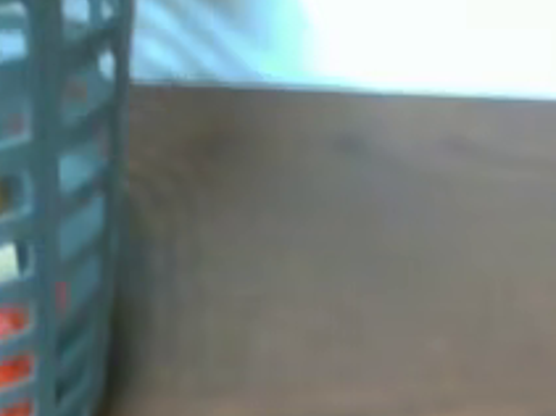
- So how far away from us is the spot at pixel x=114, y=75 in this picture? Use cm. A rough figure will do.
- 22 centimetres
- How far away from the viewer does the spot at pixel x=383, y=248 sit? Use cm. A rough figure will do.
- 48 centimetres
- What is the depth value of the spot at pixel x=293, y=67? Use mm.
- 623 millimetres
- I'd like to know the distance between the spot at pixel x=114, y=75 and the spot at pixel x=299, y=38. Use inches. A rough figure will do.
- 16 inches
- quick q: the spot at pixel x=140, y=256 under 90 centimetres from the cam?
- yes
